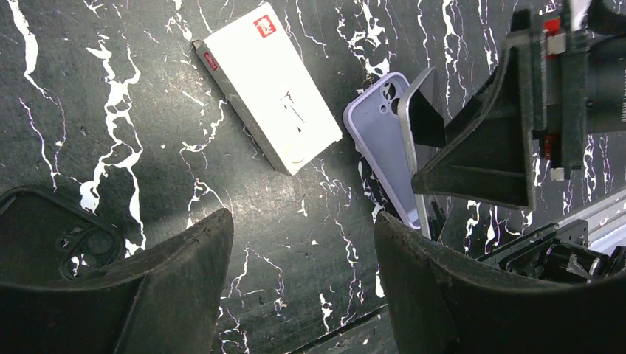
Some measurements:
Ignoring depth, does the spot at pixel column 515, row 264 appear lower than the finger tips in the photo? yes
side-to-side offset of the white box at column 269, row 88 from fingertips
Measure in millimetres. left: 24
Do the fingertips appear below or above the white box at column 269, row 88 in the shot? below
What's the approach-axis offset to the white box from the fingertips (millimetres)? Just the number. 110
